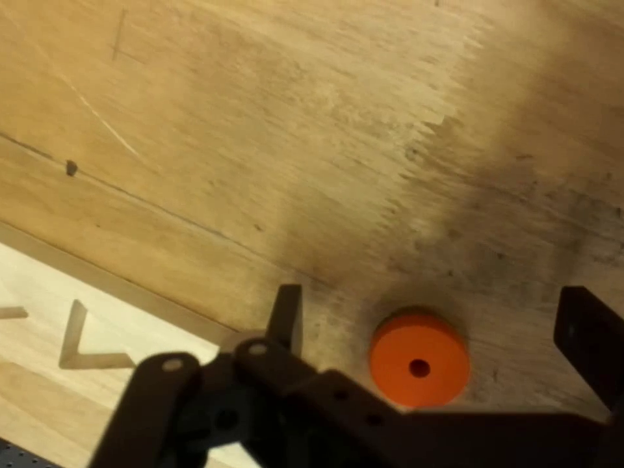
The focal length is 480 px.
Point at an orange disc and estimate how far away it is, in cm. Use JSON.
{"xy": [418, 358], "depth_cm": 17.3}
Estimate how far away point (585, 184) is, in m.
0.156
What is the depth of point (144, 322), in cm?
18.6
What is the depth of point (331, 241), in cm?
17.7
